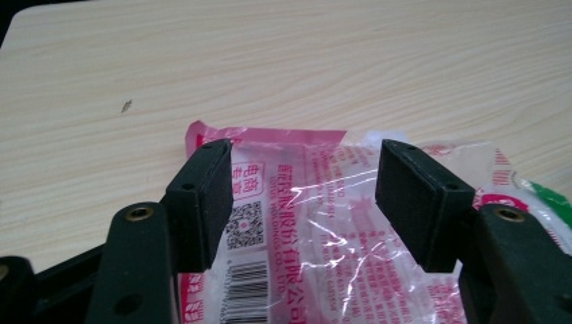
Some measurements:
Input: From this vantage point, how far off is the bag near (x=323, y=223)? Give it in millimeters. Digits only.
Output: 150
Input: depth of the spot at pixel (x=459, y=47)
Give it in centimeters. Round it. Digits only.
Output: 33
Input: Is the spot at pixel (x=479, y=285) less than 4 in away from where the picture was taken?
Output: yes
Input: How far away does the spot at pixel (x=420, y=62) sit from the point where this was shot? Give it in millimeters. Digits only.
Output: 303
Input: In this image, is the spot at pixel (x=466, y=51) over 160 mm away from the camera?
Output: yes
